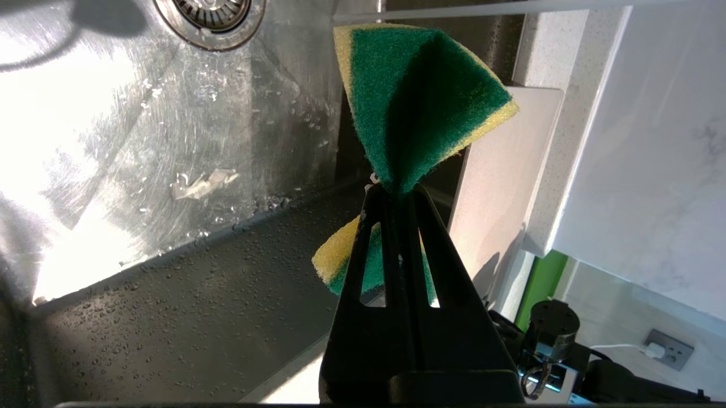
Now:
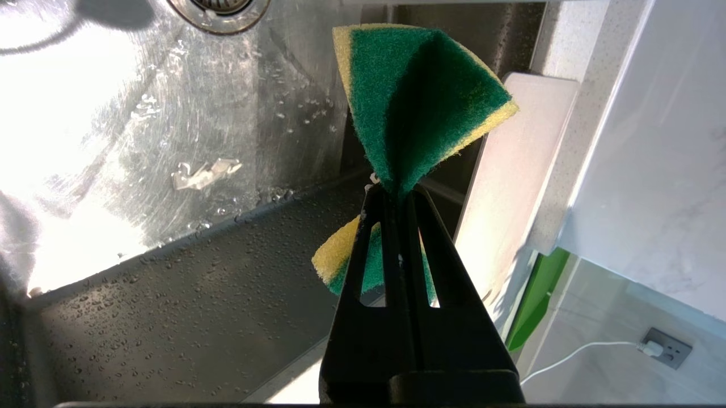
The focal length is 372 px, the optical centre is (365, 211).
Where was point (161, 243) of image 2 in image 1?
[161, 252]
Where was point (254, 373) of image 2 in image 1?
[251, 373]
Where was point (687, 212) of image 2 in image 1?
[675, 210]
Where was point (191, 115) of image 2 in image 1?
[188, 128]
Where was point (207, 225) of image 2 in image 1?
[206, 234]
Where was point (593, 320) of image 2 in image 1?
[594, 323]
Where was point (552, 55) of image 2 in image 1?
[534, 62]
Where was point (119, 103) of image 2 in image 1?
[120, 118]
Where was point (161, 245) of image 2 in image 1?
[161, 254]
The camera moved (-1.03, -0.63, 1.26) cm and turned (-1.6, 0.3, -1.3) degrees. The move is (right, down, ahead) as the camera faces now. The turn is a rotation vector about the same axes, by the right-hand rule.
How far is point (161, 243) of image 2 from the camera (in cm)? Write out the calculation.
Match in image 1: (161, 252)
Lens distortion: small
With the camera's turn undone = (161, 252) rotated by (1.6, -0.3, 1.3) degrees = (158, 237)
Shift in y = 237 − 243 = -6 px, too small to triangulate
Depth ≈ 38.6 cm
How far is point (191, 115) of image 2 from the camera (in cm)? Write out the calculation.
Match in image 1: (188, 128)
Lens distortion: small
With the camera's turn undone = (188, 128) rotated by (1.6, -0.3, 1.3) degrees = (186, 113)
Shift in x = 186 − 191 = -5 px, too small to triangulate
Depth ≈ 36.4 cm
